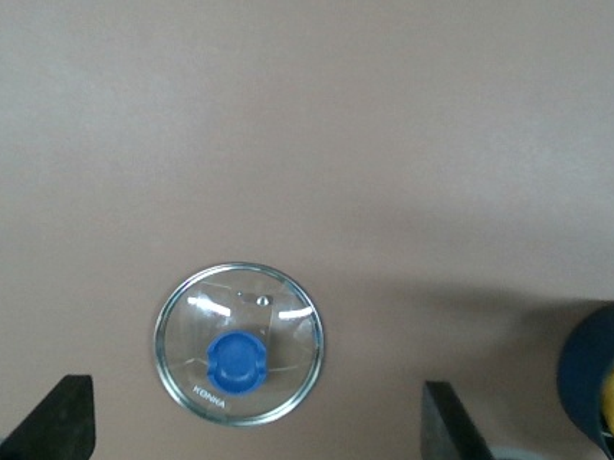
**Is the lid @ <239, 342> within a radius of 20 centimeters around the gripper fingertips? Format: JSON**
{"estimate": false}

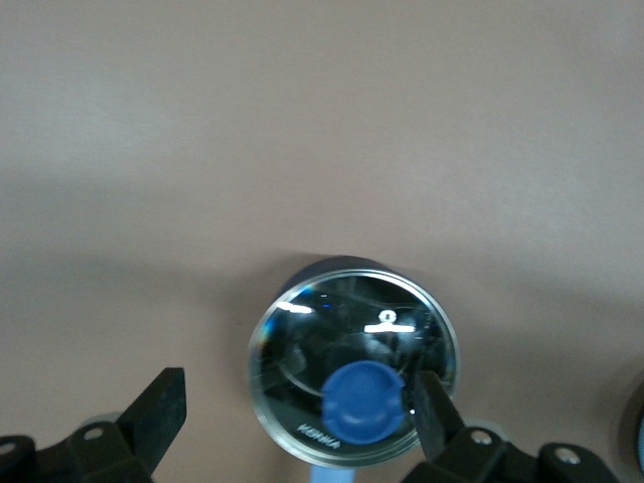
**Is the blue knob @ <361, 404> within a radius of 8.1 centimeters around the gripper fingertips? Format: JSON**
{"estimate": false}

